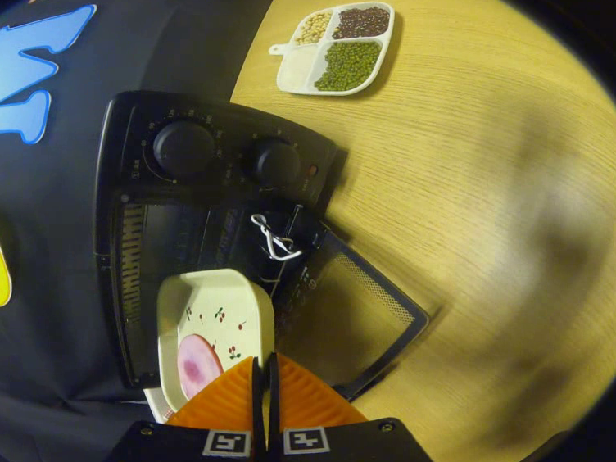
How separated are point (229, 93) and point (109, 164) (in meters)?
0.359

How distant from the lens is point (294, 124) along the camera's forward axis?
172 millimetres

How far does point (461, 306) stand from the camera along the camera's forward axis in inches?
5.86

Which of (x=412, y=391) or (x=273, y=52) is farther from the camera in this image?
(x=273, y=52)

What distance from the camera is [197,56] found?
301mm

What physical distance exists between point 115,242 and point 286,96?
0.260 m

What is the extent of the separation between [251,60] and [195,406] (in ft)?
1.561

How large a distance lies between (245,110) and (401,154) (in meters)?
0.117

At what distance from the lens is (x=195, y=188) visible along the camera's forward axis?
0.153 meters

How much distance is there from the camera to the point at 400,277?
7.36 inches

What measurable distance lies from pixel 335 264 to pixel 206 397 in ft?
0.420

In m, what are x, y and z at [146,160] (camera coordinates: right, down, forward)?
(-0.090, -0.049, 0.124)

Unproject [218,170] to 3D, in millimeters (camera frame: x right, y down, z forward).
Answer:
(-55, -44, 155)

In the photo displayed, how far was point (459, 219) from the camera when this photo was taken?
0.505 ft

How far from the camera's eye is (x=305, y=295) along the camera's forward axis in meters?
0.204

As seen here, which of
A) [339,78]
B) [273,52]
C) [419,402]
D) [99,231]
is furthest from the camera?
[273,52]

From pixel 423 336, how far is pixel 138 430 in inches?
7.29

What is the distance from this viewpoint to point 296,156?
17.2cm

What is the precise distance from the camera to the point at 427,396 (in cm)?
15.2

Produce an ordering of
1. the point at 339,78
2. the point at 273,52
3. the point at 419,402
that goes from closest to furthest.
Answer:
the point at 419,402 → the point at 339,78 → the point at 273,52

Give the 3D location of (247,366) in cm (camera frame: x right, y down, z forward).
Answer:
(-2.8, 7.8, 11.5)

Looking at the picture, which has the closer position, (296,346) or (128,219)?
(128,219)
